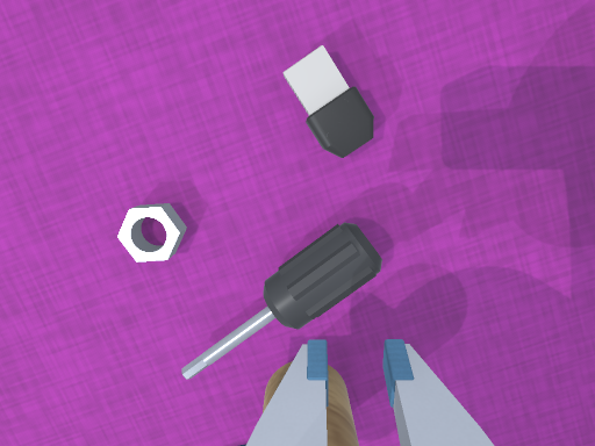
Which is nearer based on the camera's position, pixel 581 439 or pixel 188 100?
pixel 188 100

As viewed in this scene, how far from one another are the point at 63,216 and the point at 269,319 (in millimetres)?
86

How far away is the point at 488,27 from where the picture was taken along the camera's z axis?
0.474ft

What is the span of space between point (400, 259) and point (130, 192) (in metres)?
0.104

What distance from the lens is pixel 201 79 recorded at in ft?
0.481

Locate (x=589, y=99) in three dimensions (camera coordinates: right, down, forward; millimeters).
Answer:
(105, -44, 149)

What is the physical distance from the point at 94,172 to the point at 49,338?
69mm

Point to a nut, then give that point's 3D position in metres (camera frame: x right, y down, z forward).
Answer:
(136, 236), at (-0.059, 0.005, 0.151)

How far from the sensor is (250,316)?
16.2 centimetres

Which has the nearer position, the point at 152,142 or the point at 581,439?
the point at 152,142

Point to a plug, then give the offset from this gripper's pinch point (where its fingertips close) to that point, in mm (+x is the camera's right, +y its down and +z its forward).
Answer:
(330,103), offset (-6, -77, 10)

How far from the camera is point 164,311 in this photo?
6.37 inches

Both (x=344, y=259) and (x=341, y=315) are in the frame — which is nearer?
(x=344, y=259)

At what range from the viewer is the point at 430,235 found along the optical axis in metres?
0.157

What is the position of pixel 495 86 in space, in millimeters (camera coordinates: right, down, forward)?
(71, -49, 148)

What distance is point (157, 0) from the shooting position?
0.142m

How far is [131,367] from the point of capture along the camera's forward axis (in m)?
0.166

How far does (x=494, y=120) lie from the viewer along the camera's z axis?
15.0 cm

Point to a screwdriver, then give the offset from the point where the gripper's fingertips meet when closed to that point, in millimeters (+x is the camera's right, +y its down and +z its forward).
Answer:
(305, 287), offset (-15, -17, 14)

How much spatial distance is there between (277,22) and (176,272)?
0.098 meters
